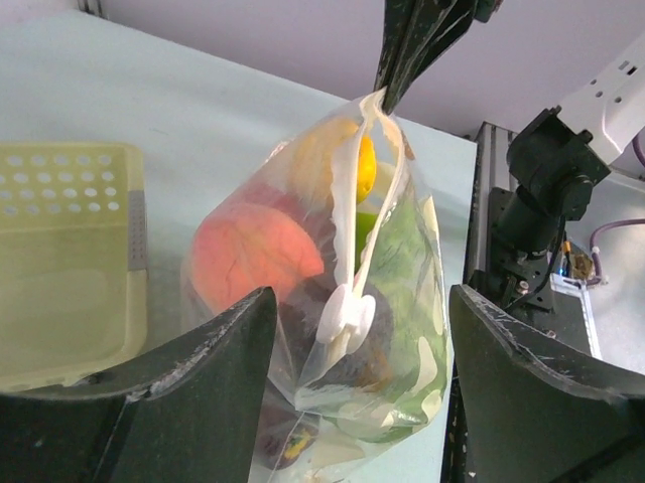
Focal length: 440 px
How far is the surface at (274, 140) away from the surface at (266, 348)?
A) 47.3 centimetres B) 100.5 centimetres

A) 47.3 centimetres

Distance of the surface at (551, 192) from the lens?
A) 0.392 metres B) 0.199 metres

A) 0.392 metres

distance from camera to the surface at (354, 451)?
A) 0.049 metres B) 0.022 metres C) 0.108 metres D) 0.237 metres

D) 0.237 metres

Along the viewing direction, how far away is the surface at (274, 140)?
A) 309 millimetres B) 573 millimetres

B) 573 millimetres

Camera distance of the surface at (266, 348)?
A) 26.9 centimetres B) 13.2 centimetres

B) 13.2 centimetres

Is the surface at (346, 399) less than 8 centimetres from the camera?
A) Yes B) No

B) No

